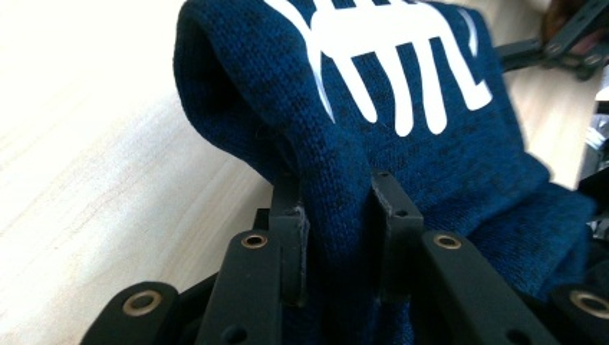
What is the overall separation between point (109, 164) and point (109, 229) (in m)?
0.03

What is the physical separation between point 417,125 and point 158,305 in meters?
0.12

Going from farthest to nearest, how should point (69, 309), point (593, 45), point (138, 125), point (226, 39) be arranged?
1. point (593, 45)
2. point (138, 125)
3. point (69, 309)
4. point (226, 39)

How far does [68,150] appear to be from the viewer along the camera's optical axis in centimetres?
15.4

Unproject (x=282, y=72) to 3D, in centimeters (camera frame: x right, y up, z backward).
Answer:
(-0.6, 2.6, -8.0)

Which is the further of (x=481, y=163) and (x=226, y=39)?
(x=481, y=163)

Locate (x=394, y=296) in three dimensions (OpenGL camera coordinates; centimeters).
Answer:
(2.4, -3.3, -8.2)

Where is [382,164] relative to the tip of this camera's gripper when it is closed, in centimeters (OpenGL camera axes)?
(1.9, 1.0, -0.1)

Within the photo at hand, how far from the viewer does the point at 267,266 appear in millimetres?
64

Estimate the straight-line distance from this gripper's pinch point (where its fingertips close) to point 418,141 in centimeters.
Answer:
4.8

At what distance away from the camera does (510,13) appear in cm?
27.1

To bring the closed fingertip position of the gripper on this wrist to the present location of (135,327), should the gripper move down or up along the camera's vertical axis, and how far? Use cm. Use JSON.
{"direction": "down", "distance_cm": 1.8}

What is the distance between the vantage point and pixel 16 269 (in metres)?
0.14

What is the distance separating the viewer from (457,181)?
0.15 meters

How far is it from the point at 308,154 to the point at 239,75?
0.03m

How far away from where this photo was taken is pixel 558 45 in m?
0.20

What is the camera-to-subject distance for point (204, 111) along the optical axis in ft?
0.33

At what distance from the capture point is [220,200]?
170mm

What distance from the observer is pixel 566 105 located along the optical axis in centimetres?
26.4

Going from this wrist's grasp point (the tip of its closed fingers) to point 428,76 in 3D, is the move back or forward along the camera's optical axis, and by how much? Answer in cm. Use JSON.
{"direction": "forward", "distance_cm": 2.7}

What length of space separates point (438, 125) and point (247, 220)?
10.8 cm

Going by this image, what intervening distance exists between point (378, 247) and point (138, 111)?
0.15 meters

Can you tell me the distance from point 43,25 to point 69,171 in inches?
3.24

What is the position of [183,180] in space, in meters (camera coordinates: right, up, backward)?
(-0.065, -0.004, -0.166)

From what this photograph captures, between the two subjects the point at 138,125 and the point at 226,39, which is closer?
the point at 226,39

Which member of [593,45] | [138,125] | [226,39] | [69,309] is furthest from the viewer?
[593,45]

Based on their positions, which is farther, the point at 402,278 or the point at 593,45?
the point at 593,45
